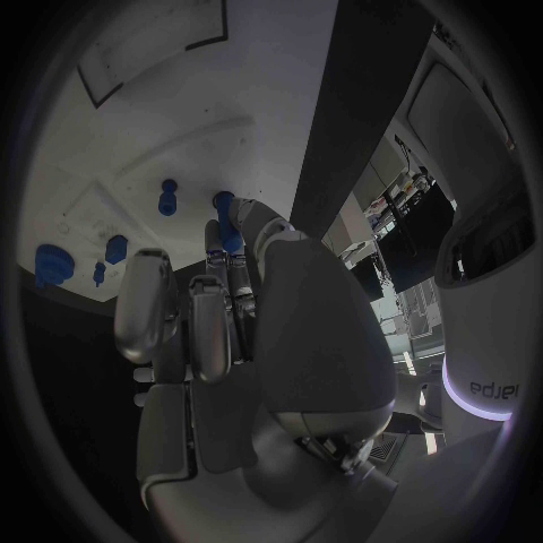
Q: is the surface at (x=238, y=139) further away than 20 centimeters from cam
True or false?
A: false
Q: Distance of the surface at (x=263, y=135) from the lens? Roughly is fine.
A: 10 centimeters
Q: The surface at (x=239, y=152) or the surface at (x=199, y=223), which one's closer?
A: the surface at (x=239, y=152)
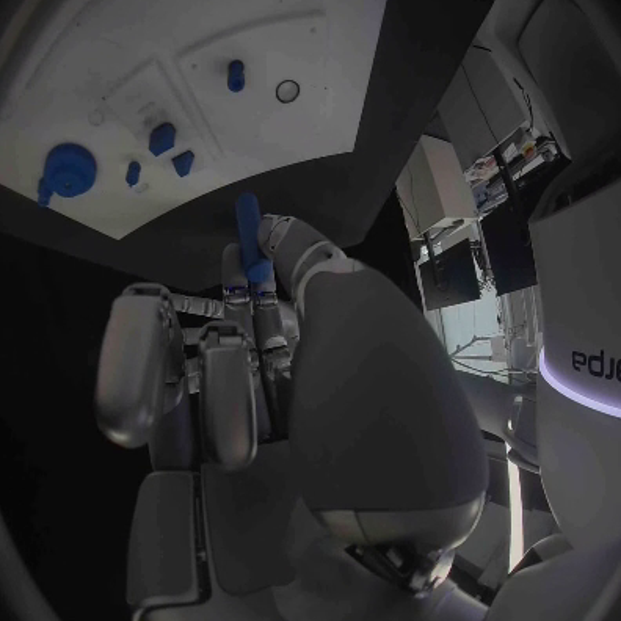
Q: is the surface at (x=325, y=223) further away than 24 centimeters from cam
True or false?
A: true
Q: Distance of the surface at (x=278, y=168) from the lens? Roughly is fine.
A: 26 centimeters
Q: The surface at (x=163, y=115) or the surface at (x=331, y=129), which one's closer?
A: the surface at (x=163, y=115)
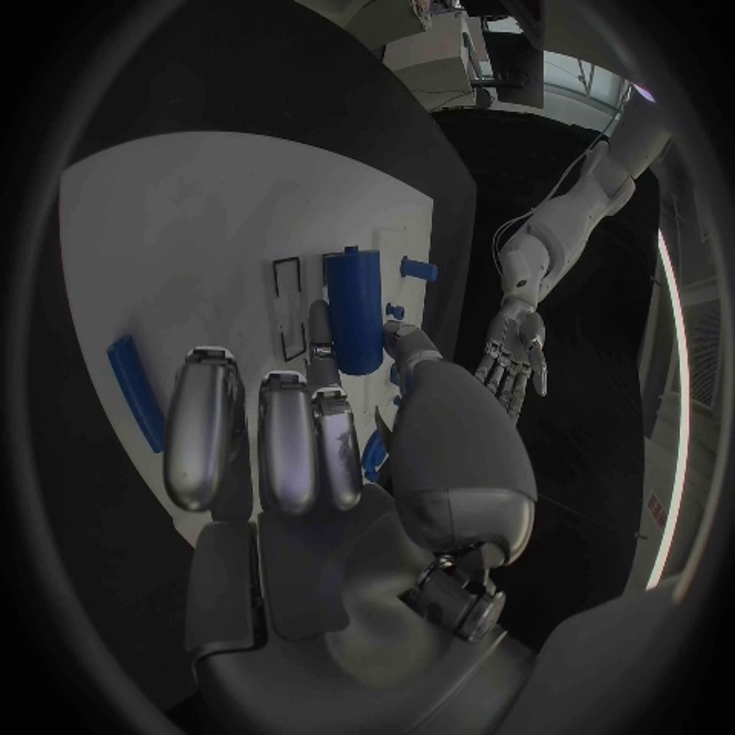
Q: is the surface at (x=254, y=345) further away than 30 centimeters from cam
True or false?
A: false
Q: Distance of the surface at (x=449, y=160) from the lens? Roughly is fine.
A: 30 centimeters
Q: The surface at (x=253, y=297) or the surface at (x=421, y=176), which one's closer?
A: the surface at (x=253, y=297)
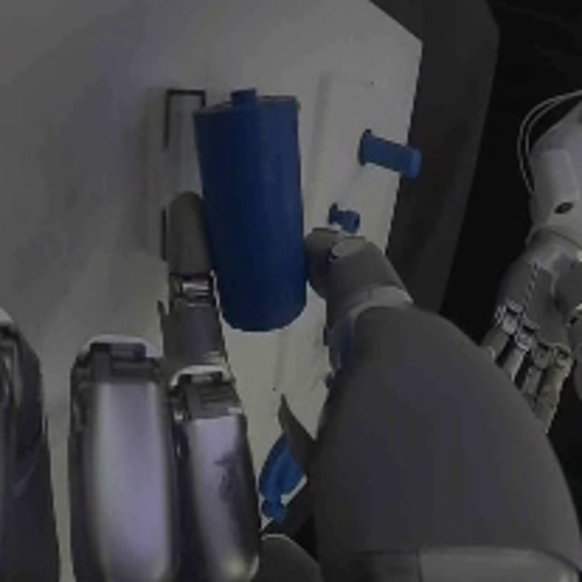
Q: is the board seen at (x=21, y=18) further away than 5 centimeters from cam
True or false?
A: true
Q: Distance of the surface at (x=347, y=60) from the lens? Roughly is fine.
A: 23 centimeters
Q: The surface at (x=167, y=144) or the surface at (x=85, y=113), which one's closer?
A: the surface at (x=85, y=113)
